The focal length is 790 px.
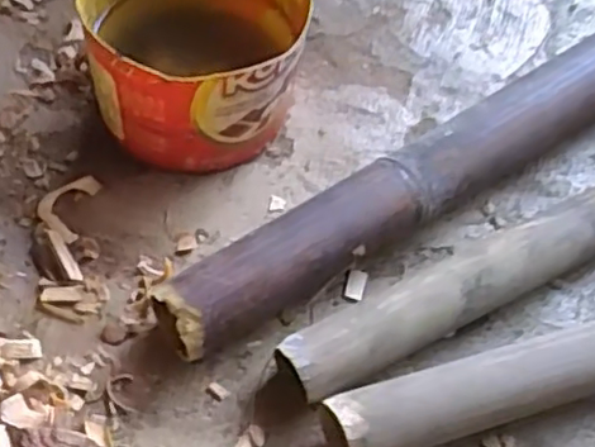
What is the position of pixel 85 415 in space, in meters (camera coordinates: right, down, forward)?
(-0.130, 0.118, 0.464)

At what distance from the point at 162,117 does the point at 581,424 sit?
32.8 cm

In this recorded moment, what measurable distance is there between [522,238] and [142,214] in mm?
249

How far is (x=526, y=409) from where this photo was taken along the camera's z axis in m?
0.47

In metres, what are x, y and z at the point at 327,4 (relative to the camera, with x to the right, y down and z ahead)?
(0.021, -0.175, 0.672)

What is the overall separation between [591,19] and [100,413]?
1.618ft

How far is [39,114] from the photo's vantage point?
1.923 ft

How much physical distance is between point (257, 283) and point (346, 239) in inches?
2.63

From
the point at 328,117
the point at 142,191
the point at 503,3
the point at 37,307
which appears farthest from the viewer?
the point at 503,3

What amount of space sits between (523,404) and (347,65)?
30.2cm

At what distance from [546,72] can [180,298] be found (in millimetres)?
303

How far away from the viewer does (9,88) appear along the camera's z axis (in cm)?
59.5

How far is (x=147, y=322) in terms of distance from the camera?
1.649 feet

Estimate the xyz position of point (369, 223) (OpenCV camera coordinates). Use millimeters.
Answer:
(43, 1, 510)

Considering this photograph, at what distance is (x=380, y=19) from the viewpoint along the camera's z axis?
67.5cm

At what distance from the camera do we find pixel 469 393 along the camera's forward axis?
455mm

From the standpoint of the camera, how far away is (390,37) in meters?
0.66

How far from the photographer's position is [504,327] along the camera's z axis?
53.4 centimetres

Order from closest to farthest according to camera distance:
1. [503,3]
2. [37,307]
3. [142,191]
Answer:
[37,307] → [142,191] → [503,3]

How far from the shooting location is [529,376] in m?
0.47

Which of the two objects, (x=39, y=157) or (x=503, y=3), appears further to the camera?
(x=503, y=3)

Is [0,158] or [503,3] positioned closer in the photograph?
[0,158]

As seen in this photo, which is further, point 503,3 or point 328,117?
point 503,3
